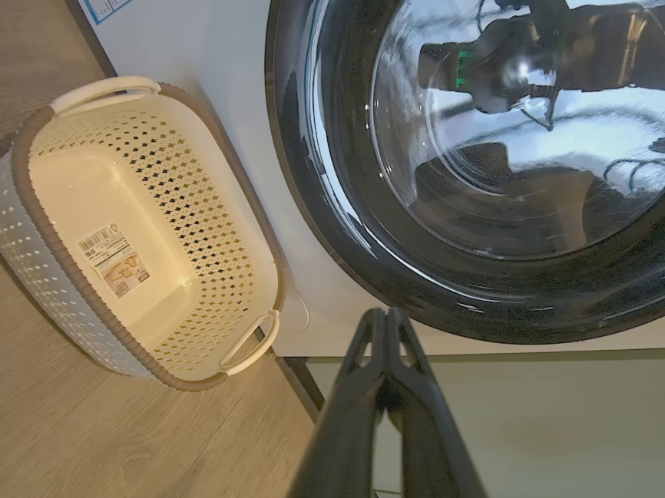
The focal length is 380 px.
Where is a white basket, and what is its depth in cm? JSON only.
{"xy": [117, 182], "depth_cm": 46.9}
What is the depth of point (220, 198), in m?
0.489
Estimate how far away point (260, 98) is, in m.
0.414
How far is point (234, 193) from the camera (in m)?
0.482
